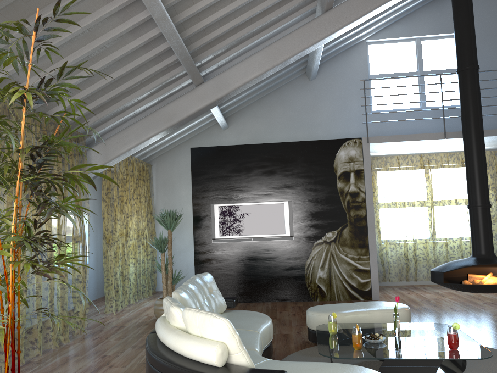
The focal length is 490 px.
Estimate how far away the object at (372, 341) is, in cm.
385.4
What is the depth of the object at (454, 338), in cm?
354.8
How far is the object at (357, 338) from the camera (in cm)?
363.9
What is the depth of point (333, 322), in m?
4.110
